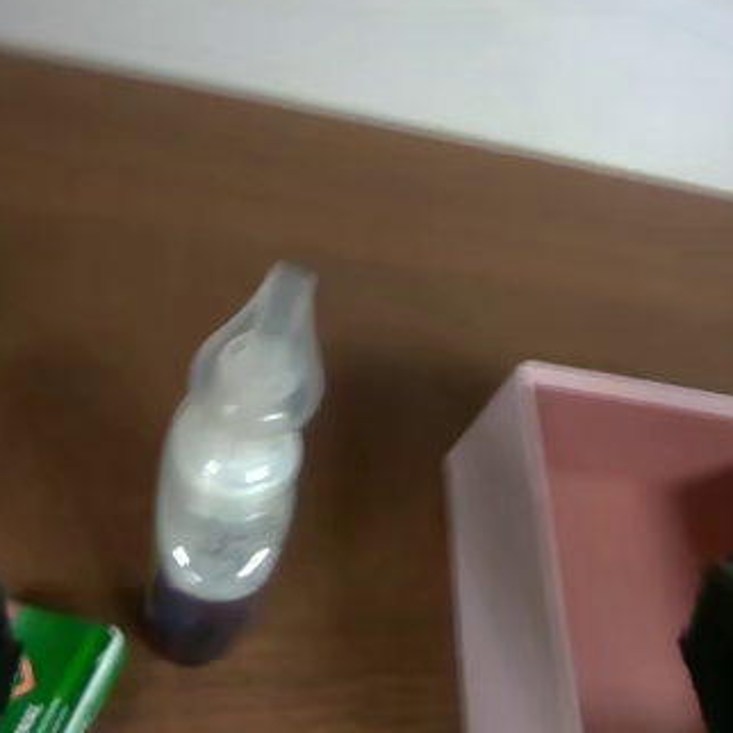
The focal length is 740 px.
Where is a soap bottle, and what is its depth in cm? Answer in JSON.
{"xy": [256, 385], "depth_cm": 20.1}
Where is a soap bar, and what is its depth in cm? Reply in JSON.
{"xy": [73, 649], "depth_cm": 27.1}
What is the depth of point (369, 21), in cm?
50.9
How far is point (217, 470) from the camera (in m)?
0.218
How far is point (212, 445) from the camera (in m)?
0.213
